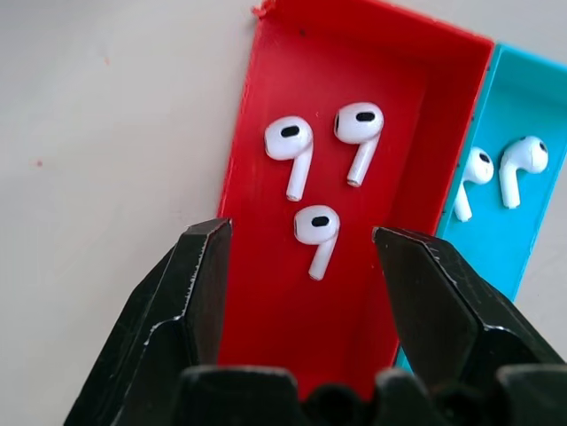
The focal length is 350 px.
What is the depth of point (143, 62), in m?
0.125
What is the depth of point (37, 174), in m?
0.126
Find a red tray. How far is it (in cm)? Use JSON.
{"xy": [325, 55], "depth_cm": 13.1}
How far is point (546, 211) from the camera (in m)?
0.162
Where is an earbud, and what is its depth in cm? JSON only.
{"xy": [315, 222], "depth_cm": 13.4}
